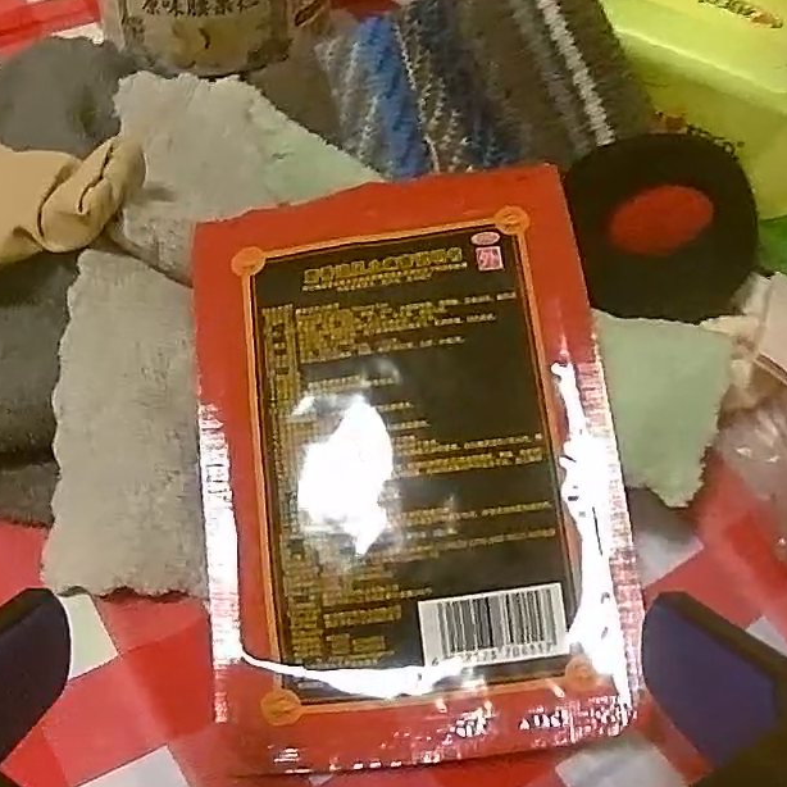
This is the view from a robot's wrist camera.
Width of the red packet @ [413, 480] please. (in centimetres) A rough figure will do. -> 11 centimeters.
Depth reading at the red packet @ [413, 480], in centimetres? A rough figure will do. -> 25 centimeters.
